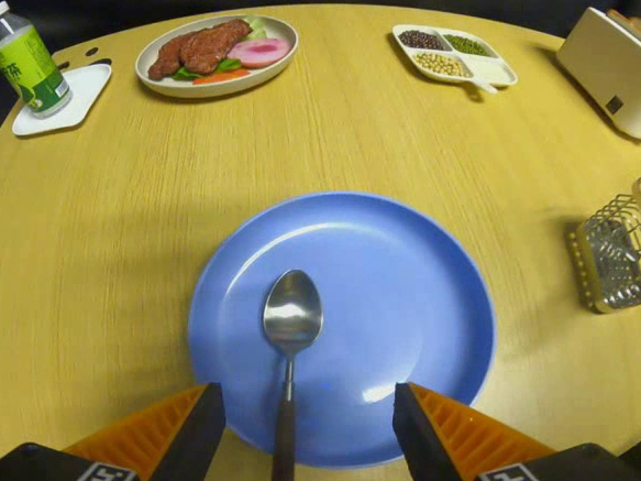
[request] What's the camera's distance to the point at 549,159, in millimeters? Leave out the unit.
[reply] 334
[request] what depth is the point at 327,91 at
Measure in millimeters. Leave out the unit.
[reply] 358
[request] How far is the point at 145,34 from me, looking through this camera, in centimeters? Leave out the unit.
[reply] 43.8
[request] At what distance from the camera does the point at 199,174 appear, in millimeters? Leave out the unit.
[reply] 298
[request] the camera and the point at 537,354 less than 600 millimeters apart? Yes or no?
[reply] yes
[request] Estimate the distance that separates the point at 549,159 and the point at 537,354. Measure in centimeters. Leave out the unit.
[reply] 24.5
